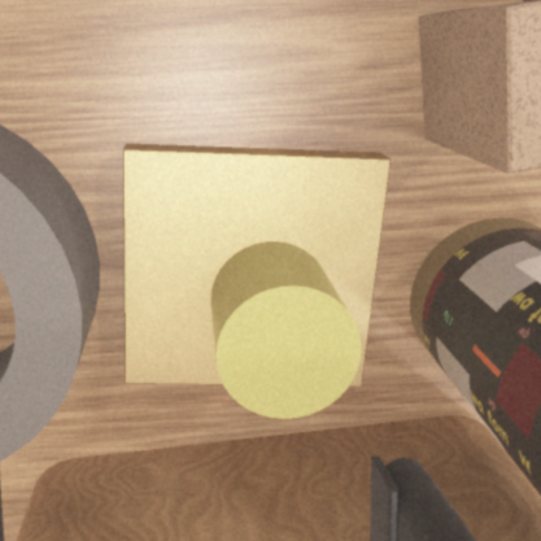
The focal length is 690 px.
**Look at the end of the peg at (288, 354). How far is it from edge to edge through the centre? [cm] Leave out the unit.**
4.3

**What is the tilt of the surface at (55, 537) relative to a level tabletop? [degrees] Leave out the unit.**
90

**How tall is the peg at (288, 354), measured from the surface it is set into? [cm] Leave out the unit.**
4.6

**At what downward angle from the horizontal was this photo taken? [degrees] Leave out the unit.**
70

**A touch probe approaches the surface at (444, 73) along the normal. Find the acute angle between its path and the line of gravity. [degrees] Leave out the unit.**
90

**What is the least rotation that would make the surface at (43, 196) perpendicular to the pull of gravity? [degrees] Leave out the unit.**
90

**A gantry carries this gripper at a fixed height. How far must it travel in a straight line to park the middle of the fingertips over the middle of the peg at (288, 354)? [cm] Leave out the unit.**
3.0

